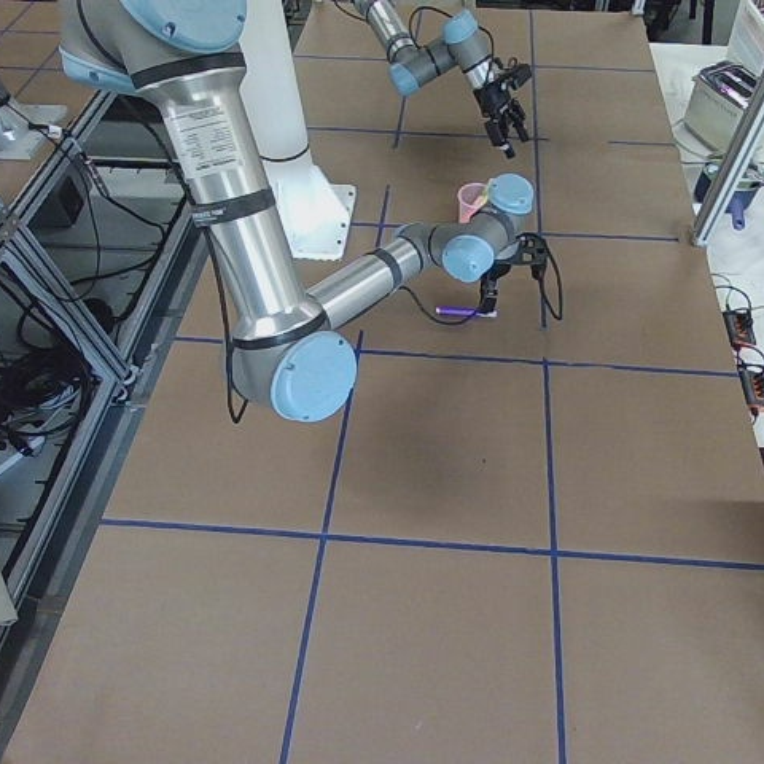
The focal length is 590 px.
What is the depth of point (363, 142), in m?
1.692
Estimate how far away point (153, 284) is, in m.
2.355
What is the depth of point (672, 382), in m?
1.211
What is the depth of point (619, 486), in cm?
108.1
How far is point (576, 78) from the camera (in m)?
1.883
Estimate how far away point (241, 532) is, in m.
1.028
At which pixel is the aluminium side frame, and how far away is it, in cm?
(53, 298), 174.9 cm
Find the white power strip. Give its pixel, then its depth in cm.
(0, 462), 188.6 cm
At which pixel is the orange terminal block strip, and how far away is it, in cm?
(755, 381), 129.3 cm
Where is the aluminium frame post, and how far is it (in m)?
(760, 128), 1.170 m
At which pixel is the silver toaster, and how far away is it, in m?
(720, 94), 1.745 m
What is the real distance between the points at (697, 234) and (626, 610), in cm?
91.8
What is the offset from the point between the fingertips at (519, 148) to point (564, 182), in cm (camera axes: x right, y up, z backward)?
14.1, -3.5, -14.4
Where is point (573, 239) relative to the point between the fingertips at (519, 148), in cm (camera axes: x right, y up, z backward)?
13.7, -21.7, -2.1
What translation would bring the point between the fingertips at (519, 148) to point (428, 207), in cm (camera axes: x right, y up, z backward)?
-22.3, -12.0, -8.4
